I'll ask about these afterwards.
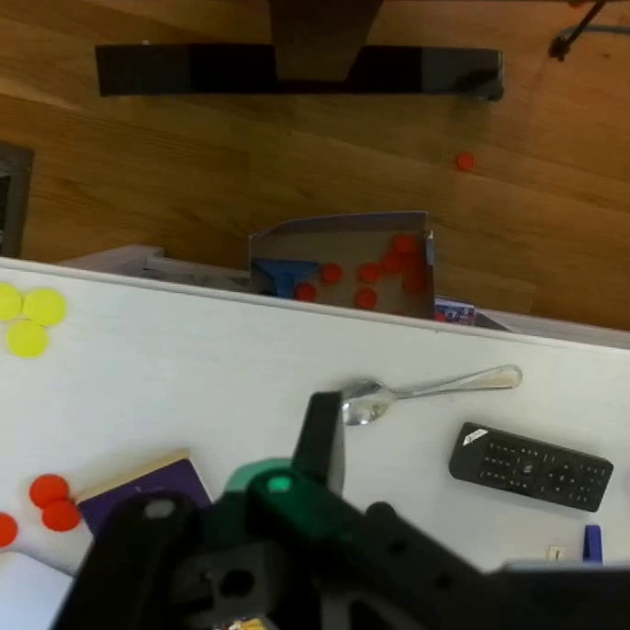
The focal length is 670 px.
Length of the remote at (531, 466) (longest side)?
I'd put the remote at (531, 466) at 15.8 cm.
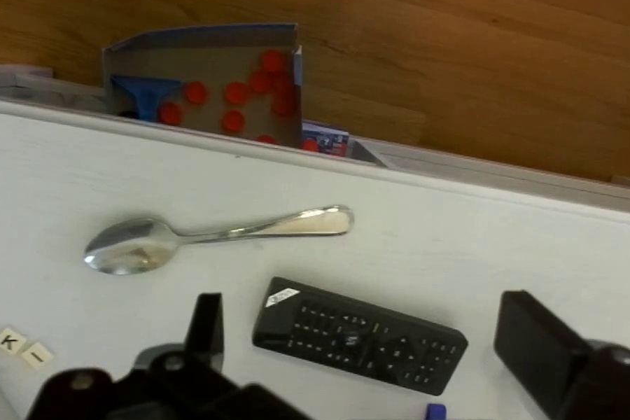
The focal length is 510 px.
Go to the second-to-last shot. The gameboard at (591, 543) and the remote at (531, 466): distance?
I get 12.2 cm.
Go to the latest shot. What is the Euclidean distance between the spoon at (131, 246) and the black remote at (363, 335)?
Roughly 18.3 cm.
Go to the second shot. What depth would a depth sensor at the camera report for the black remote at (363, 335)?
Estimated at 39.0 cm.
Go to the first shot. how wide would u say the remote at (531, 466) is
That'd be about 5.7 cm.
